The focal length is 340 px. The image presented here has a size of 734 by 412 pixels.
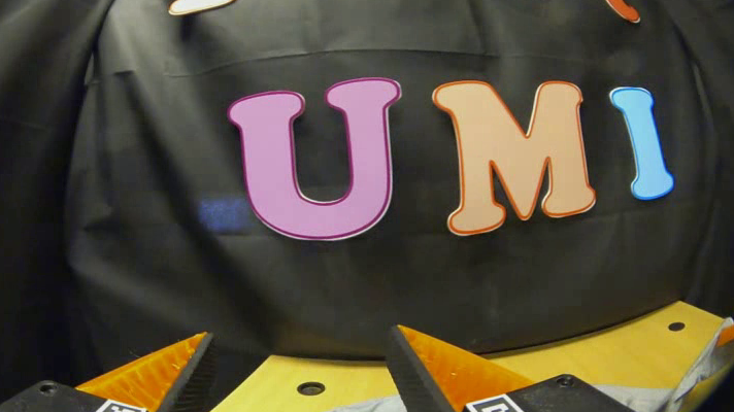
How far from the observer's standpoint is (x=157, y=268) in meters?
0.565

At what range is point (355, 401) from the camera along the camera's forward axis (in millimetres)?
482

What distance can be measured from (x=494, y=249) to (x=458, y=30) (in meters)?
0.486

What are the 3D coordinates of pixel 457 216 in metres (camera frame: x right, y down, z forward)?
(0.160, 0.023, 0.567)

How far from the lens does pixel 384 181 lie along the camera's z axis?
0.559 m

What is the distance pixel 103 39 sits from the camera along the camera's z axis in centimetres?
50.4

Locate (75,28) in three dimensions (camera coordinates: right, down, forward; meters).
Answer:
(-0.627, -0.456, 0.411)

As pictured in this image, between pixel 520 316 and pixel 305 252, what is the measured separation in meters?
0.451

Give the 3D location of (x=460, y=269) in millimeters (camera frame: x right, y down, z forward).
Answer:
(179, 135, 597)

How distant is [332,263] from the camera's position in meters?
0.592

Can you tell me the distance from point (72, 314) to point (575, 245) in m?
1.053

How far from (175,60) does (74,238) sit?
1.643 ft

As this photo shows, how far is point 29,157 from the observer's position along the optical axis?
1.161 ft

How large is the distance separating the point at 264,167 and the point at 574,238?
1.996 feet

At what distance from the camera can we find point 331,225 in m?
0.578

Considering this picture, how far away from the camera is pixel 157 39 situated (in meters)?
0.546

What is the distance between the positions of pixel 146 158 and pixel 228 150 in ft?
0.595

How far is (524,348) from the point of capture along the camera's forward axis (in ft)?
1.952
